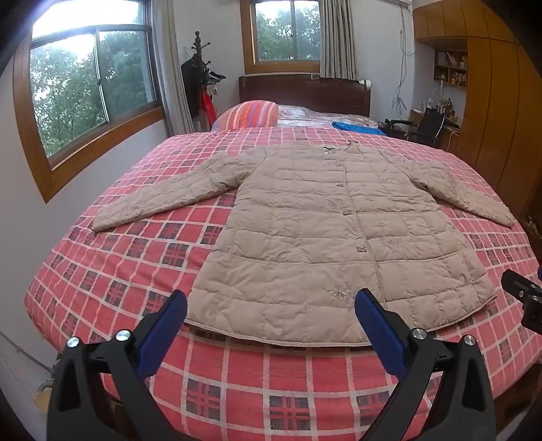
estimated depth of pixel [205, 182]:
435 millimeters
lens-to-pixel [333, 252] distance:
282 millimeters
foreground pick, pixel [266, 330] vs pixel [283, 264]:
pixel [266, 330]
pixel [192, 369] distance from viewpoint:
171 millimeters
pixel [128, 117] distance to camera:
1213 millimeters
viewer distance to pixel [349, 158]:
514 millimeters
